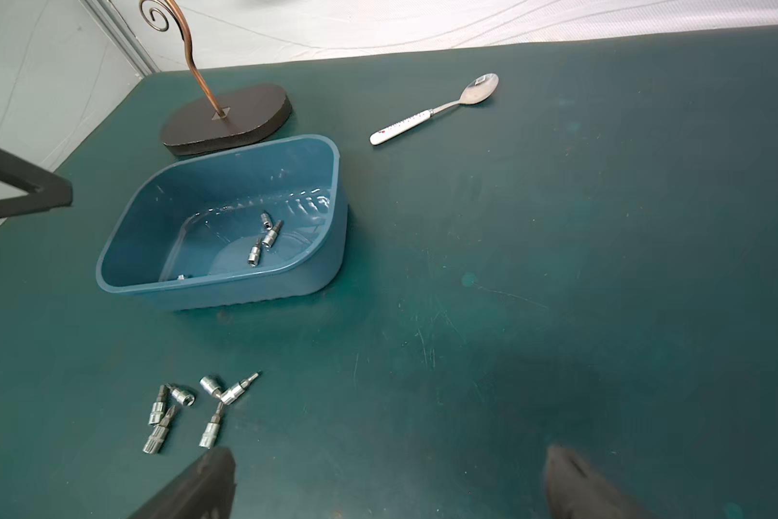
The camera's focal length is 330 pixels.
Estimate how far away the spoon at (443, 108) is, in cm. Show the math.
Real size: about 18.6 cm
Edge pixels: (375, 145), (498, 79)
Size in pixels = sqrt((498 - 375)^2 + (145 - 79)^2) = 140 px
Depth = focal length * real size / size in pixels = 330 * 18.6 / 140 = 43.8 cm
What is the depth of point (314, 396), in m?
0.281
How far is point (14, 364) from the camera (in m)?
0.367
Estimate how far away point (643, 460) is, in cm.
21.5
